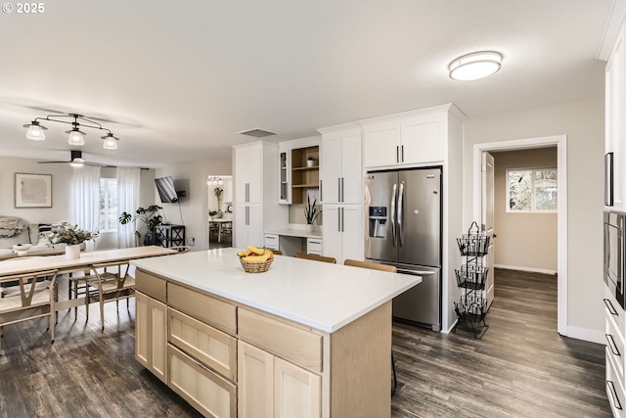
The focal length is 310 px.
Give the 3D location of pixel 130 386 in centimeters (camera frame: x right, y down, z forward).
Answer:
(-137, 133, 232)

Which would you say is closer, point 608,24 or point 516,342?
point 608,24

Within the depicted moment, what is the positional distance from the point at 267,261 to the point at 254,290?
0.43 m

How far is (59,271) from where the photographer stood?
3.21 metres

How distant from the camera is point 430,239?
340 cm

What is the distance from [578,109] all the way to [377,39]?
2565 millimetres

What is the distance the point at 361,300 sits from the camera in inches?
61.3

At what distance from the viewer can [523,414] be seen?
6.63 feet

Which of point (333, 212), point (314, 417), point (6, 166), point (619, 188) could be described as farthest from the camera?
point (6, 166)

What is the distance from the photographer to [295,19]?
171 centimetres

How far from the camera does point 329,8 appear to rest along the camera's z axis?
5.30 ft

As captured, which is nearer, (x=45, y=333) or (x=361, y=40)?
(x=361, y=40)

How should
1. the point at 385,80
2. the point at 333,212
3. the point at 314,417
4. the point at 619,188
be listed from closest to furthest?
the point at 314,417, the point at 619,188, the point at 385,80, the point at 333,212

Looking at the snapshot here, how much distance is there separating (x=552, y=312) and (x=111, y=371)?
4.82m

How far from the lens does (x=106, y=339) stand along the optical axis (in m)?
3.13

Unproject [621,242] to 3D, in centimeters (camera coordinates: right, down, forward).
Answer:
(161, 17, 161)

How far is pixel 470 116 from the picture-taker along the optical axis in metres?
3.65

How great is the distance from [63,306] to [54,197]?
5817 mm

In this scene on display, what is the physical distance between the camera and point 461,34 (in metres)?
1.90

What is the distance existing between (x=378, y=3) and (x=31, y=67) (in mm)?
2534

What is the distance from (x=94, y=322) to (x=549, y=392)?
4447 mm

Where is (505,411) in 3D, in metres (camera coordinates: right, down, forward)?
(1.28, 1.34, 2.05)
